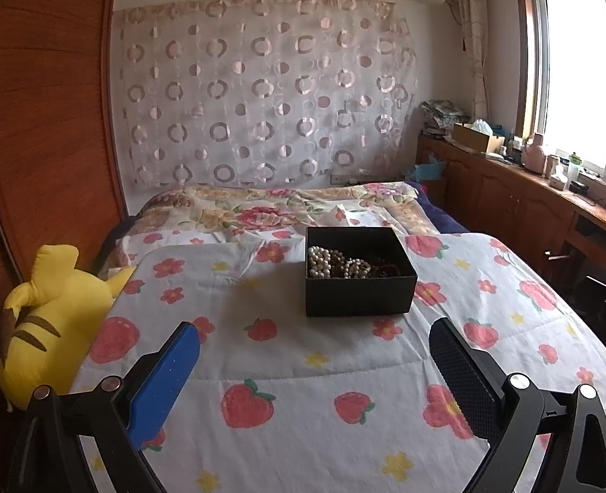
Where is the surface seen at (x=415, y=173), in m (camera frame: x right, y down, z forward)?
(0.767, -0.498, 1.804)

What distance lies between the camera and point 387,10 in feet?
5.12

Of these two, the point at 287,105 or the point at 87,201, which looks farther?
the point at 287,105

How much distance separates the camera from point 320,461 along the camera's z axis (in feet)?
0.59

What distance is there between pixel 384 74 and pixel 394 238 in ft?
6.56

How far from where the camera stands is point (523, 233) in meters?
1.20

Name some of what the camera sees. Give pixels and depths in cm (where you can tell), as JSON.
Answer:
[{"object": "wooden wardrobe", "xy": [38, 112]}, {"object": "strawberry quilt", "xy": [316, 414], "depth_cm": 22.1}]

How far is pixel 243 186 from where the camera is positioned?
2.14 meters

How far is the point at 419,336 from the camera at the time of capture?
295mm

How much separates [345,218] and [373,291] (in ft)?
2.72

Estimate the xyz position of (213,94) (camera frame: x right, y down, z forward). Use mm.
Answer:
(-647, -1078, 1759)

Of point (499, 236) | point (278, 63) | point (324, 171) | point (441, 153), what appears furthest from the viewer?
point (324, 171)

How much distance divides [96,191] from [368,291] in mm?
1123

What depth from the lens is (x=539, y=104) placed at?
130.3cm

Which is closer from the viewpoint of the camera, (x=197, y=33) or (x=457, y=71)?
(x=197, y=33)

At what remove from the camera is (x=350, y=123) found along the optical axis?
2014 millimetres

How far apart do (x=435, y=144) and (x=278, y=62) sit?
132.2cm

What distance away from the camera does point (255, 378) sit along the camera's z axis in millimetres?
255
